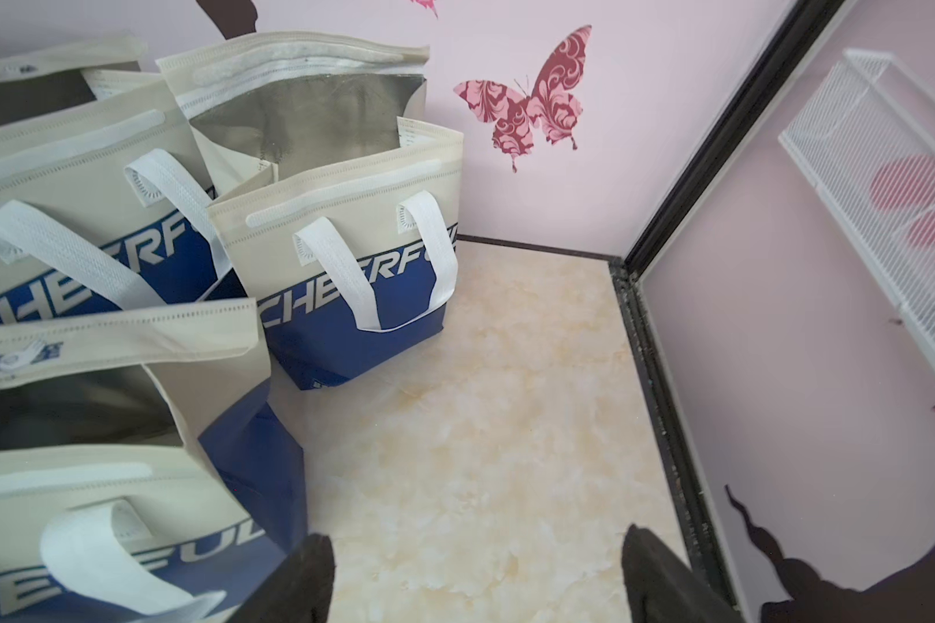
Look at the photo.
Check: the white handle located at column 319, row 237 lies to the left of the end effector? Yes or no?
Yes.
Up or down from the gripper's aim in the wrist cam: how far to the white handle located at column 319, row 237? Round it. Reply in plain English.
Move 2 centimeters up.
State the lateral offset of the bag located at column 46, row 508 with respect to the gripper tips. Round it. Reply in plain English.
About 21 centimeters left, I think.
distance camera the white handle located at column 319, row 237
Round it. Reply in plain English.
It's about 29 centimeters away.
